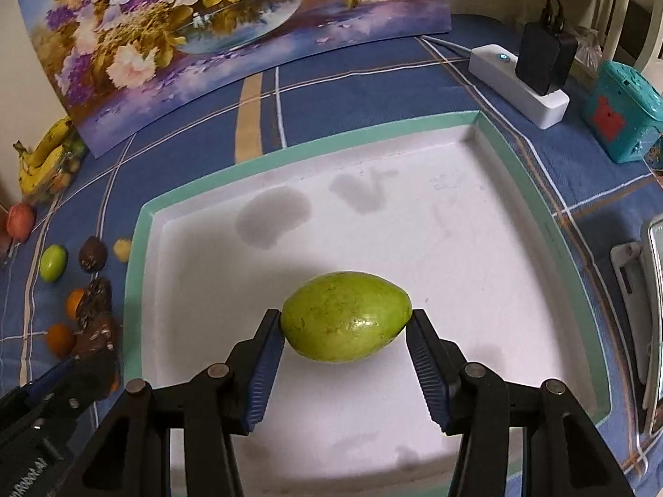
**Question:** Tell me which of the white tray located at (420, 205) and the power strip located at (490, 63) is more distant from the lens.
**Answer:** power strip

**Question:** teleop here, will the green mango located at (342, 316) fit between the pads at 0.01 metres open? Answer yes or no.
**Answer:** no

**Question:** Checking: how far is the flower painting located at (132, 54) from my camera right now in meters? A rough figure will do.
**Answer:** 0.24

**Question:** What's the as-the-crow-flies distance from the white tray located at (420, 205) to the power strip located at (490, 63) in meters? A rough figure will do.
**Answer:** 0.19

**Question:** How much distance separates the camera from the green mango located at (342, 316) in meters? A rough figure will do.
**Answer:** 0.10

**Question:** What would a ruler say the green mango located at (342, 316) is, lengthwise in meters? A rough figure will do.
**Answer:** 0.05

